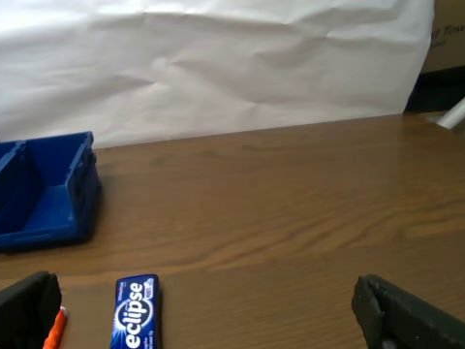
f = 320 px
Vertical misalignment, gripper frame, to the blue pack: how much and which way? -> About 15.0 cm down.
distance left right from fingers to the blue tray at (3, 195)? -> 24.7 cm to the left to line up with the blue tray.
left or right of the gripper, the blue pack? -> Left, I think.
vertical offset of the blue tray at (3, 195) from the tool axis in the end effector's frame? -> In the end effector's frame, the vertical correction needed to align with the blue tray at (3, 195) is 12.0 cm down.
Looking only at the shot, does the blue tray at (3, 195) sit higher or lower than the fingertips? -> In the shot, the blue tray at (3, 195) appears higher than the fingertips.
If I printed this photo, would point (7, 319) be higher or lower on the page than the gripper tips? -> In the photo, point (7, 319) appears lower than the gripper tips.
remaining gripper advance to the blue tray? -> Around 23.8 cm forward.
